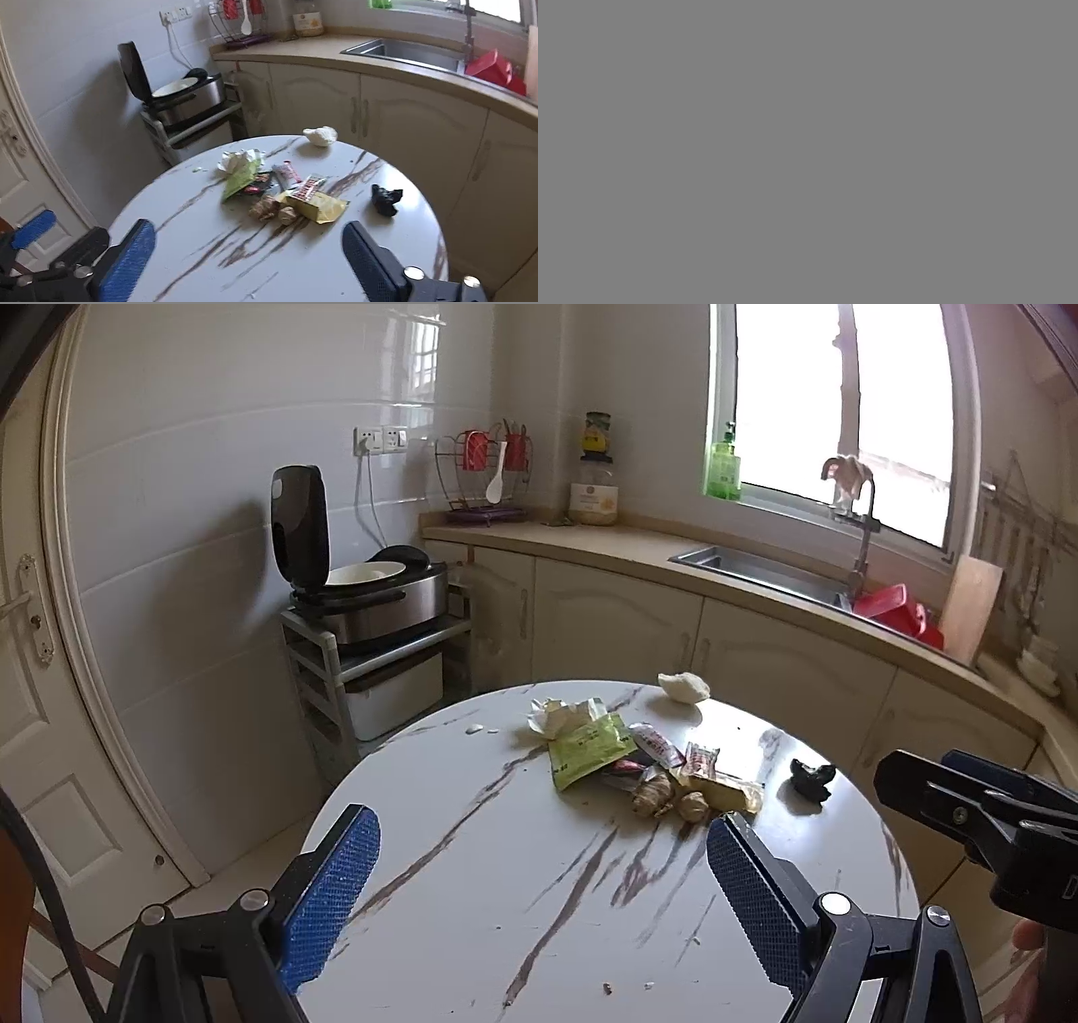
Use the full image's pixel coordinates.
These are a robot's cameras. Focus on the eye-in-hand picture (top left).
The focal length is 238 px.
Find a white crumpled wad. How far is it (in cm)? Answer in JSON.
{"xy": [320, 137], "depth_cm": 45.6}
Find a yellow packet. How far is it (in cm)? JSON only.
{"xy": [320, 207], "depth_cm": 33.8}
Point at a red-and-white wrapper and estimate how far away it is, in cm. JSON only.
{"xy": [306, 190], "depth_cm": 37.3}
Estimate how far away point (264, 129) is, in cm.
124.5
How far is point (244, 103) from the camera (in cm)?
124.4
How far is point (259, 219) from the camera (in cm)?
35.3
